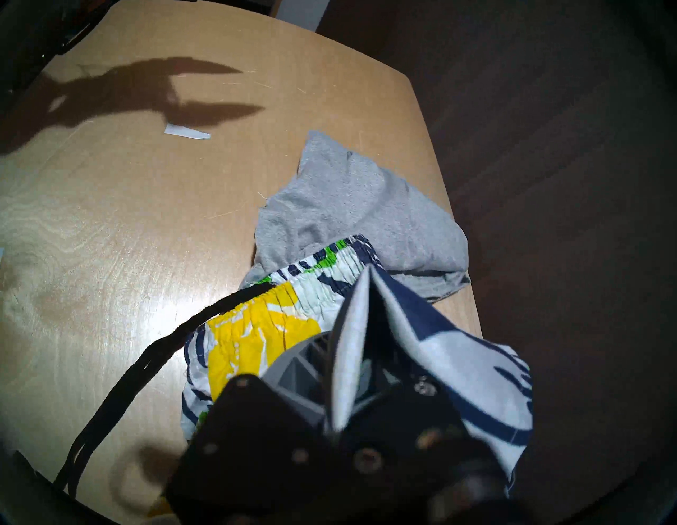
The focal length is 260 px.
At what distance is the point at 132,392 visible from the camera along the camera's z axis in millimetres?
147

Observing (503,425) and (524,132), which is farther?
(524,132)

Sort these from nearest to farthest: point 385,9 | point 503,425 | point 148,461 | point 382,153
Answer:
point 503,425, point 148,461, point 382,153, point 385,9

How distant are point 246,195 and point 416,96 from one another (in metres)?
1.39

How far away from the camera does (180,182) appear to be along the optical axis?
0.22 metres

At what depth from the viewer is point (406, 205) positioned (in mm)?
268

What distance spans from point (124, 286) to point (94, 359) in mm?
55

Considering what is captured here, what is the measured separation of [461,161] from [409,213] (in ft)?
2.98

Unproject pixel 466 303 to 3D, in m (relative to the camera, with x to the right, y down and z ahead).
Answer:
(0.169, 0.055, 0.319)

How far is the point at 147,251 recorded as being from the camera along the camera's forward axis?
0.19 metres

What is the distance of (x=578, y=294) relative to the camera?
58.1 centimetres

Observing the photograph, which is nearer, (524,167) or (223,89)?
(223,89)

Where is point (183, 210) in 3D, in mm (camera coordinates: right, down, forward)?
(-130, -43, 210)

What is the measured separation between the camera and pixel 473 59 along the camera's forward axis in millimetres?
932

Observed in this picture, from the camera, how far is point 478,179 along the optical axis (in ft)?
2.99

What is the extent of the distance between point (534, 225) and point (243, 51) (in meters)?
0.86

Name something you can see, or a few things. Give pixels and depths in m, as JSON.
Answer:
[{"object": "floral shorts", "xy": [457, 366], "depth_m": 0.076}]

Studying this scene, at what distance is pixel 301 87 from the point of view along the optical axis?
13.55 inches
